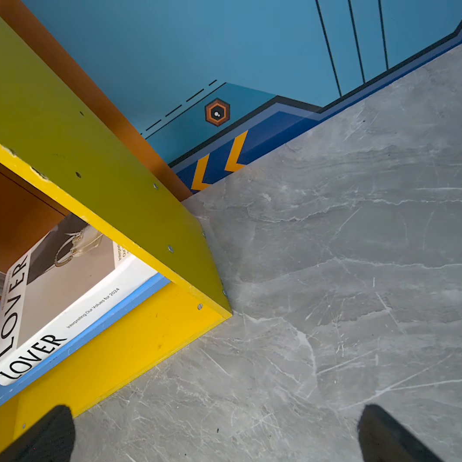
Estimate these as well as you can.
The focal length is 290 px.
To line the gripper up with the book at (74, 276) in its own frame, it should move 16.3 cm left and 9.4 cm down.
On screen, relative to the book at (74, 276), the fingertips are lower.
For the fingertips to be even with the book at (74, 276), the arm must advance 24.2 cm.
